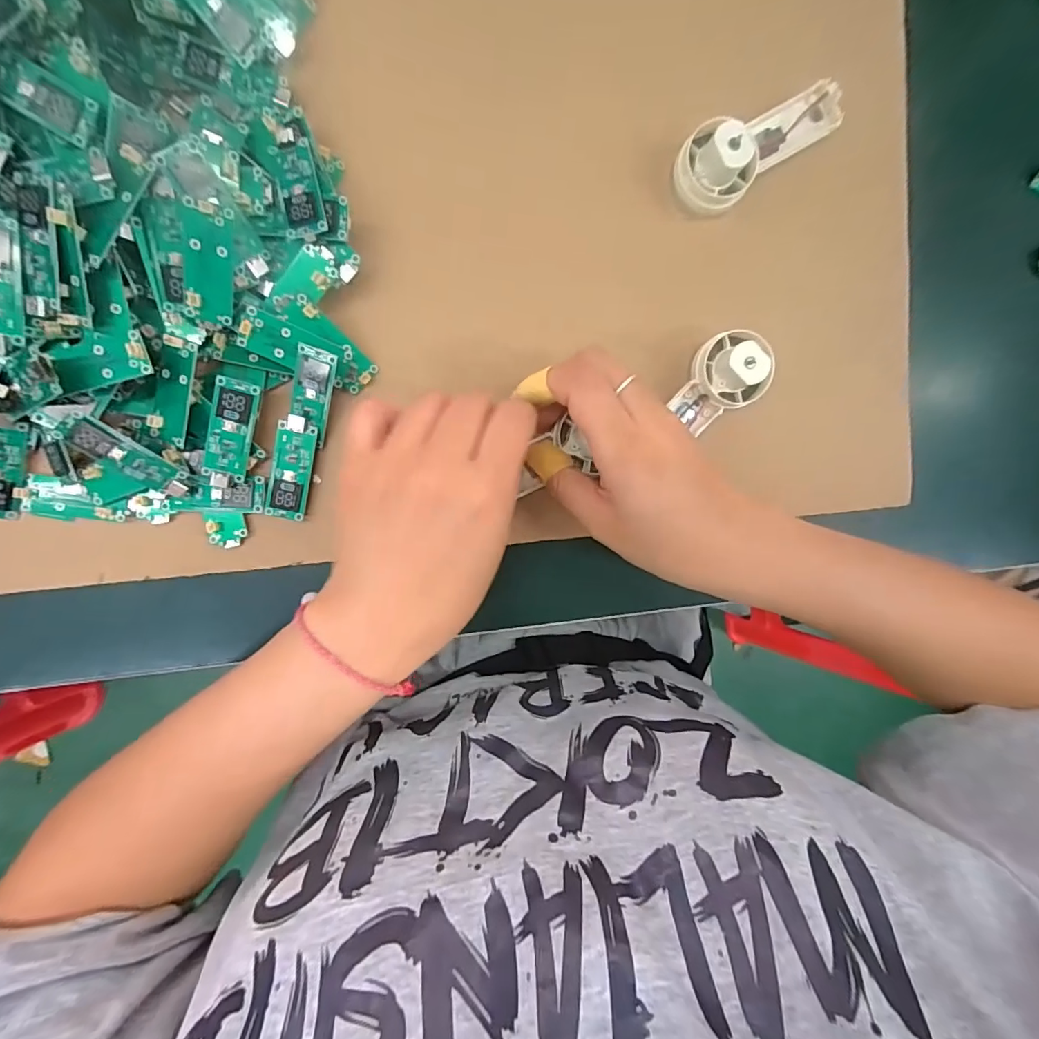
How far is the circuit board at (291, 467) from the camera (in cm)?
24.2
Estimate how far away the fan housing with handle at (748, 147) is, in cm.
24.7
